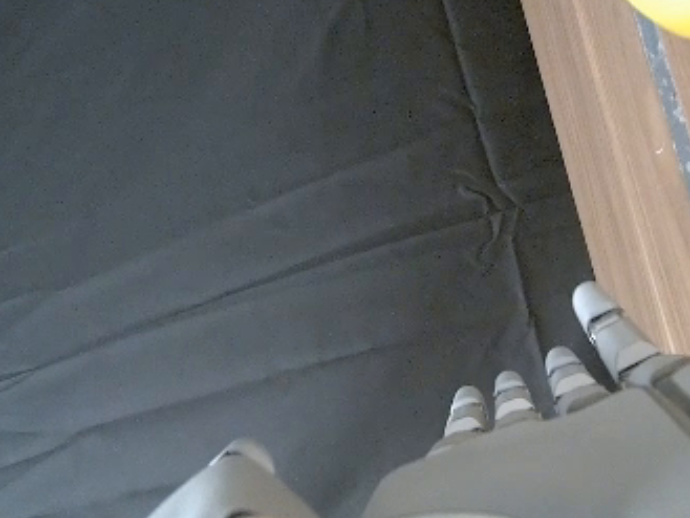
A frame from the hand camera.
**Question:** Taking 30 cm as the threshold, is the point at 277,397 beyond it from the camera?
**Answer:** Yes.

**Question:** Taking 30 cm as the threshold, is the point at 326,59 beyond it from the camera?
**Answer:** Yes.

**Question:** Taking 100 cm as the threshold, is the point at 284,246 beyond it from the camera?
**Answer:** No.

**Question:** Taking 40 cm as the threshold, is the point at 57,160 beyond it from the camera?
**Answer:** Yes.

**Question:** Taking 20 cm as the threshold, is the point at 426,229 beyond it from the camera?
**Answer:** Yes.

